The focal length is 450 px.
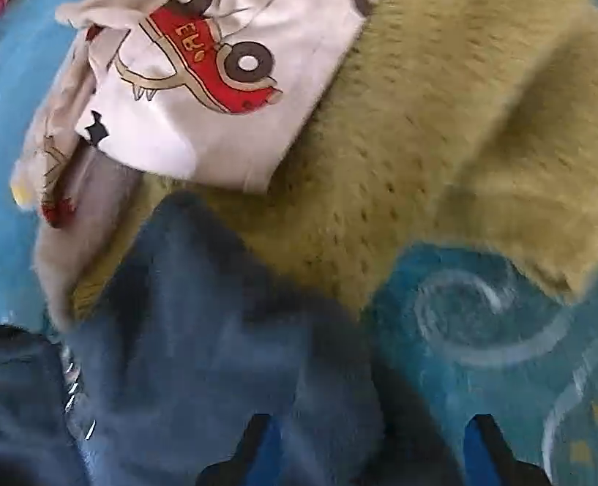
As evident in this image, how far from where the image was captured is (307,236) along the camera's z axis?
0.650 feet

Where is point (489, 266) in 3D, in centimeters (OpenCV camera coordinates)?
(9.4, 1.0, 20.9)

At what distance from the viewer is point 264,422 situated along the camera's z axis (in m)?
0.102

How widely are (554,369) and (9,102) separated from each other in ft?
2.090

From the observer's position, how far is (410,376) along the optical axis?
0.200m

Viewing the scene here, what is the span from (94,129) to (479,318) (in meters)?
0.211

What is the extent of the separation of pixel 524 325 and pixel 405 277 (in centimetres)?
6.4

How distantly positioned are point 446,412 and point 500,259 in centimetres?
8.1

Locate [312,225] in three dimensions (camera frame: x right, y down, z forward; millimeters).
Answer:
(6, -8, 197)

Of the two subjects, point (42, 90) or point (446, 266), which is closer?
point (446, 266)

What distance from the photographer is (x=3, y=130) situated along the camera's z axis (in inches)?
17.87

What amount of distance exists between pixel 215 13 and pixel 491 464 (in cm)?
23.2

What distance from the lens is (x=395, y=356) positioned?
206 millimetres

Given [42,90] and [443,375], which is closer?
[443,375]

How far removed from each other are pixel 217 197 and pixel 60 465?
0.556 ft

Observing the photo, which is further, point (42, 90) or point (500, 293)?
point (42, 90)

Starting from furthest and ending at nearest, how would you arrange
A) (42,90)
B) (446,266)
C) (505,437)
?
(42,90) > (446,266) > (505,437)

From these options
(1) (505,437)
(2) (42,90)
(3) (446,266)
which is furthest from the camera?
(2) (42,90)

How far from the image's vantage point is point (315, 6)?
20.5 cm

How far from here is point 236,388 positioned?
150mm

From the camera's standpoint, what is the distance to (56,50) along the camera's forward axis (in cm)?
48.6

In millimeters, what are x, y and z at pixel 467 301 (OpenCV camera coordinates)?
(81, 27, 205)

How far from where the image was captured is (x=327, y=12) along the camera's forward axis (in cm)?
20.2
